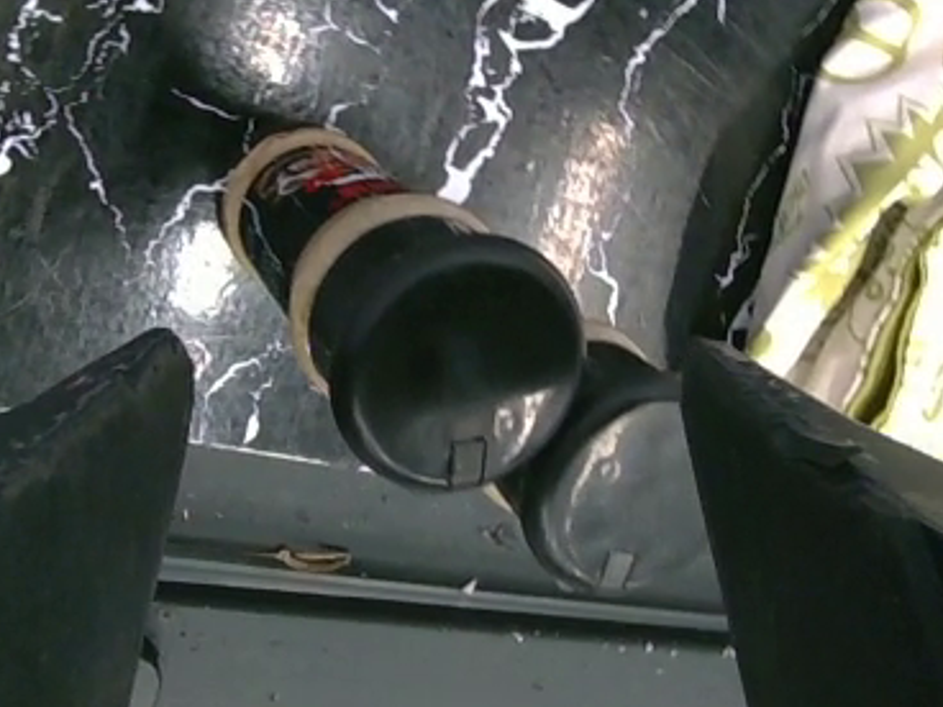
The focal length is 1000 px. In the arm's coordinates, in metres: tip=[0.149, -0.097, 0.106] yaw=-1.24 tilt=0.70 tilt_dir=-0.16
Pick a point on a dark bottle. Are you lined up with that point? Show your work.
Dark bottle: at (436, 331)
Spot straight below the gripper: (441, 366)
Offset right in the picture: about -0.002 m
Offset up in the picture: about 0.007 m
Picture right, in the arm's axes = (cos(yaw), sin(yaw)) = (cos(-1.24), sin(-1.24)) = (0.325, -0.946)
Picture up, in the arm's axes = (-sin(yaw), cos(yaw)) = (0.946, 0.325)
Move = offset right * picture right + offset up * picture up = -0.002 * (0.325, -0.946) + 0.007 * (0.946, 0.325) = (0.006, 0.004) m
New position = tip + move = (0.149, -0.097) + (0.006, 0.004) = (0.155, -0.093) m
Length of the move = sqrt(0.006^2 + 0.004^2) = 0.007 m
Lined up (within 0.02 m)? 0.007 < 0.02, so yes
